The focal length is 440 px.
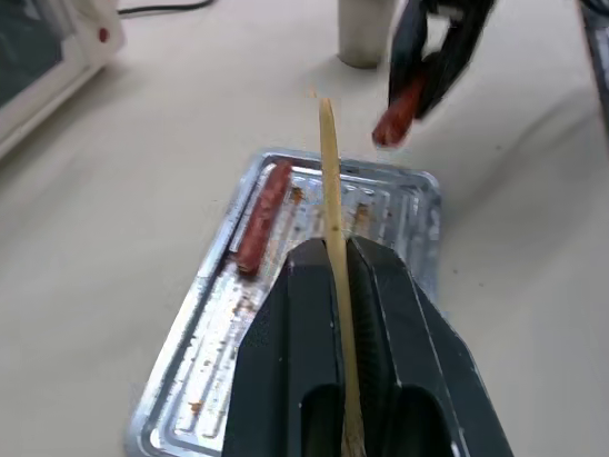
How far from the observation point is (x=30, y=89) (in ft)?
1.087

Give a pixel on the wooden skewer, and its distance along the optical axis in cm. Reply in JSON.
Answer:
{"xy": [331, 190], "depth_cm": 11.0}

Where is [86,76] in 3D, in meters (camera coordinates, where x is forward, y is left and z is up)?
(0.379, 0.191, 0.133)

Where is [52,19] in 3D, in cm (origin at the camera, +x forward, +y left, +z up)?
(33.4, 19.5, 16.2)

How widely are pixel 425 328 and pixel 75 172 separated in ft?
1.083

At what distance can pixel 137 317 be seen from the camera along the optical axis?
249mm

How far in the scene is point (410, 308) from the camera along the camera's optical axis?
2.75 inches

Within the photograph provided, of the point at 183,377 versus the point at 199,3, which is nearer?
the point at 183,377

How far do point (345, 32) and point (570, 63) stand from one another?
21.3cm

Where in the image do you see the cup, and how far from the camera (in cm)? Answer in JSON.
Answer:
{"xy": [369, 10], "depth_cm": 38.6}

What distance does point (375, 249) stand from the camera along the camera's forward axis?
85 millimetres

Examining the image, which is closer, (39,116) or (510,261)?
(510,261)

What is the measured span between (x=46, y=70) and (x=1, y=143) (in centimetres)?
6.8

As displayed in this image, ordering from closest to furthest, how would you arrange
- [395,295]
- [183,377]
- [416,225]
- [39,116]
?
[395,295], [183,377], [416,225], [39,116]

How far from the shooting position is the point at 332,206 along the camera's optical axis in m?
0.105

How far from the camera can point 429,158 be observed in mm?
322

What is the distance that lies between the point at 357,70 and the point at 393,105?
174mm

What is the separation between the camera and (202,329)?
24.4cm

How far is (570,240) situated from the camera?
0.893 feet
